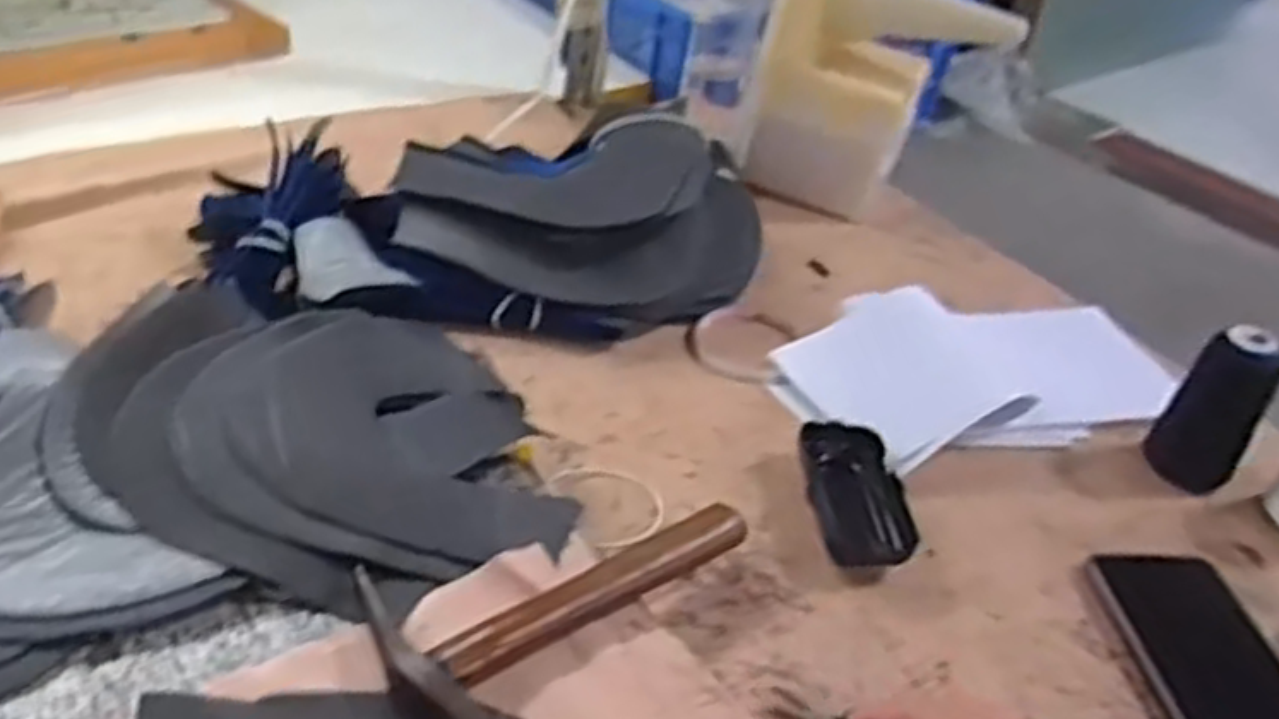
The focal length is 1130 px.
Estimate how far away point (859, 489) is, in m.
0.677
